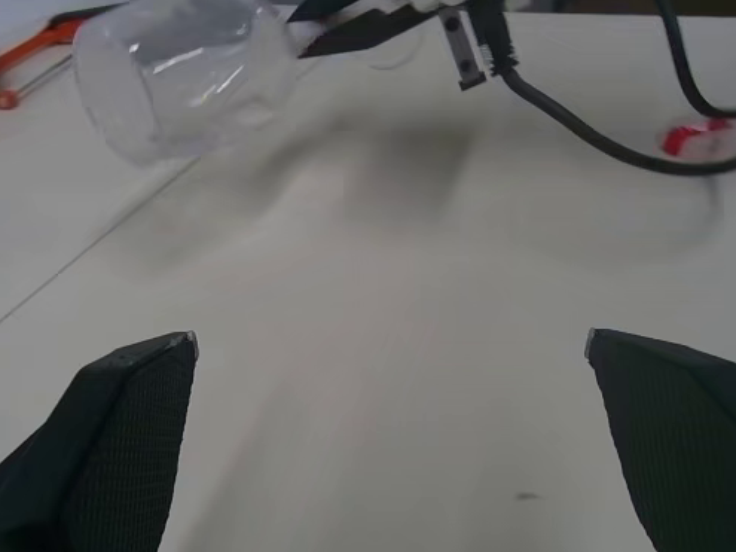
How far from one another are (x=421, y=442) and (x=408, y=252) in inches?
4.21

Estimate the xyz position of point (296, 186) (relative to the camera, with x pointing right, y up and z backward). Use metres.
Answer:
(-0.040, 0.050, -0.331)

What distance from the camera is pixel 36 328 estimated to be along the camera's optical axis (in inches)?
9.70

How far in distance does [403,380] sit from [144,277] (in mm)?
138

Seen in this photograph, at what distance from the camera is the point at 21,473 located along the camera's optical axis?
0.059m

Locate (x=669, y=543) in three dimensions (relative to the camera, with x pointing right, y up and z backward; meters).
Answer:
(0.041, -0.037, -0.080)

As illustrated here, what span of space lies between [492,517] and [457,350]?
0.069 m

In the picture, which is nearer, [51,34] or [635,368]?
[635,368]

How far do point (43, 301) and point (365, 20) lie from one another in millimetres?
196

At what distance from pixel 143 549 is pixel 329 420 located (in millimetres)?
128

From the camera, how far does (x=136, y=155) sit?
24.7 centimetres

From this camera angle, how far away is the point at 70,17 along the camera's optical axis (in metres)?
0.622

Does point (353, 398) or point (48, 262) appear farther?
point (48, 262)

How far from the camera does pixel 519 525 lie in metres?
0.166

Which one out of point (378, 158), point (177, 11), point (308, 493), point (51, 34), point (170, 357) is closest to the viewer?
point (170, 357)

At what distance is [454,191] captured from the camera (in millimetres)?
316

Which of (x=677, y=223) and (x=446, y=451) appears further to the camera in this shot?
(x=677, y=223)

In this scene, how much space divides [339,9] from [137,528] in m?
0.251

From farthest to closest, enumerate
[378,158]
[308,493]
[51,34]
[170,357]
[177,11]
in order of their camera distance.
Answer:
[51,34] → [378,158] → [177,11] → [308,493] → [170,357]

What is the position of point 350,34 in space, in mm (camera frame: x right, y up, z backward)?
(-8, 113, -280)

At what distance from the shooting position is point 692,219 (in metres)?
0.282

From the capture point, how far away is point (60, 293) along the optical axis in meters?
0.265

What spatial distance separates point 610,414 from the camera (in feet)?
0.325
